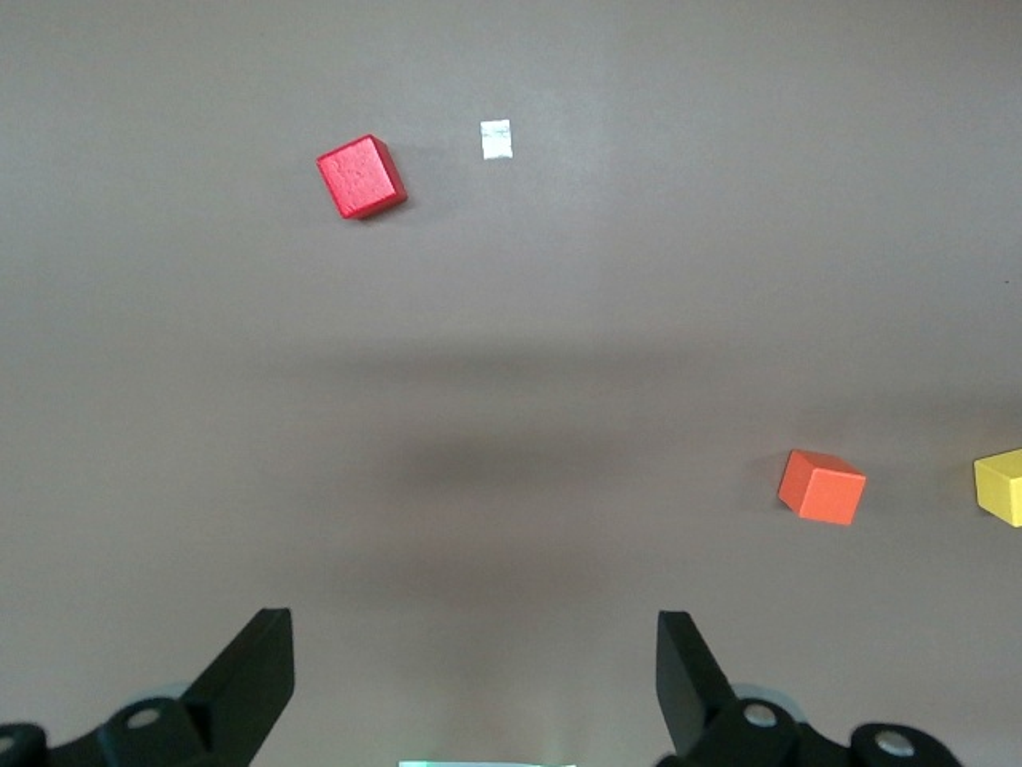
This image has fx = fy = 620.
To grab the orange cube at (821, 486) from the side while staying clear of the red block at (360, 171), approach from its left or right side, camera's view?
right
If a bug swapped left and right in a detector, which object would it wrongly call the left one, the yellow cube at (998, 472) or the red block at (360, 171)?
the yellow cube
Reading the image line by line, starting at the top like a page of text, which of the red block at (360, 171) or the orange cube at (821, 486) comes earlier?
the red block
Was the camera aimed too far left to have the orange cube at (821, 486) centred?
yes
